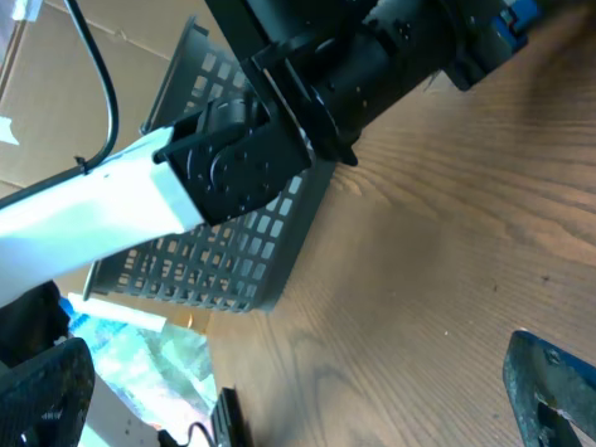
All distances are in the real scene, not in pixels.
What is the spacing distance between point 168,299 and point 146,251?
84 mm

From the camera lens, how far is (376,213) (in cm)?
48.5

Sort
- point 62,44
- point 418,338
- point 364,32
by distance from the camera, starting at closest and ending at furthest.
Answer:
point 364,32
point 418,338
point 62,44

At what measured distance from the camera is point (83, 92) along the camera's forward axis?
2.882 ft

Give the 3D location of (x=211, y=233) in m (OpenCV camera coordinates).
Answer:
(-0.127, 0.015, 0.594)

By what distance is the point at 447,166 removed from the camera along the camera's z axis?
1.296 ft

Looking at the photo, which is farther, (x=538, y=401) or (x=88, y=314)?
(x=88, y=314)

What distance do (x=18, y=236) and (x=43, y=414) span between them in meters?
0.210

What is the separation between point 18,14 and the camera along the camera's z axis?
819mm

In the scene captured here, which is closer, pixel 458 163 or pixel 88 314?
pixel 458 163

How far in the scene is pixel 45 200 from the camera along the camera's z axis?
246 mm

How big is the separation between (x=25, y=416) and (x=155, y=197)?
7.09 inches

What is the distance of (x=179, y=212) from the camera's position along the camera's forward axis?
0.247 meters

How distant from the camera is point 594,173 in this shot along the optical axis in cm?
25.9

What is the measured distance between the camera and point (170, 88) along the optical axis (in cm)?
51.8

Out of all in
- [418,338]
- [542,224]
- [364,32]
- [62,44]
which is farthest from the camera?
[62,44]

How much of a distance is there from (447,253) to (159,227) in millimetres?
238

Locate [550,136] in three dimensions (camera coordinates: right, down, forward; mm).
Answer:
(185, -64, 300)

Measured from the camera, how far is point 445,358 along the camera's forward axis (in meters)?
0.316

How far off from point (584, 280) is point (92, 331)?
3.398 feet

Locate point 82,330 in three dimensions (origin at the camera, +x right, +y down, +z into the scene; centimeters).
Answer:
(-52.6, 26.2, 98.6)

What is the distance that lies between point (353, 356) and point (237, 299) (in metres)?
0.263

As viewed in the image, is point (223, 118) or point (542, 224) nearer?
point (223, 118)
